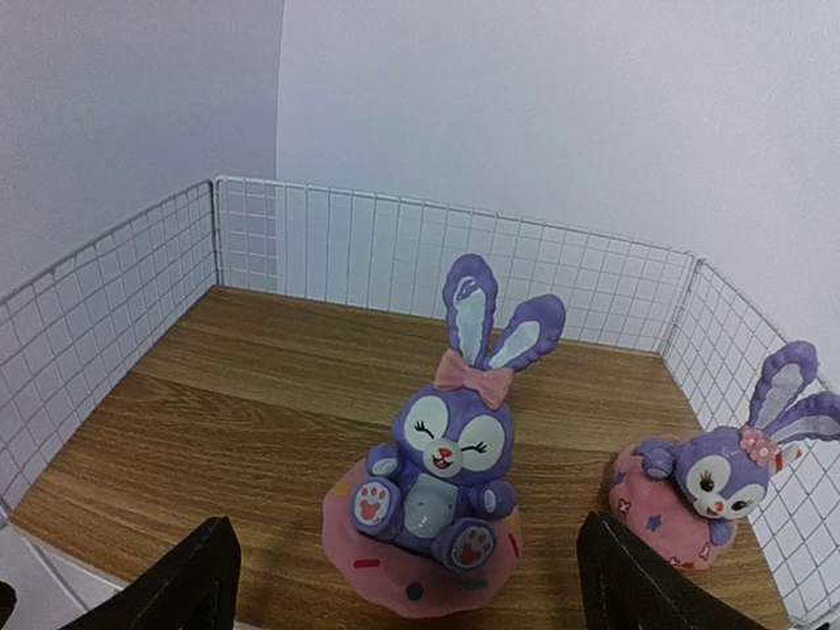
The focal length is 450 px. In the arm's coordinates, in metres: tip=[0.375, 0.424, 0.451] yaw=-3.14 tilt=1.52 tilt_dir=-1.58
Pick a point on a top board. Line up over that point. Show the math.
Top board: pixel (250, 394)
Going straight down, the gripper lands at: (399, 589)
Gap right in the picture ~ -0.064 m
Gap up in the picture ~ 0.091 m
Picture right, in the arm's axes = (cos(yaw), sin(yaw)) = (cos(-3.14), sin(-3.14)) = (-1.000, -0.002)
Picture up, in the arm's axes = (-sin(yaw), cos(yaw)) = (0.002, -1.000)
Move = gap right * picture right + gap up * picture up = -0.064 * (-1.000, -0.002) + 0.091 * (0.002, -1.000) = (0.064, -0.091) m
Goal = tip + move = (0.375, 0.424) + (0.064, -0.091) = (0.439, 0.333) m
Length of the move = sqrt(0.064**2 + (-0.091)**2) = 0.111 m
Already lined up (within 0.02 m)? 0.111 >= 0.02, so no
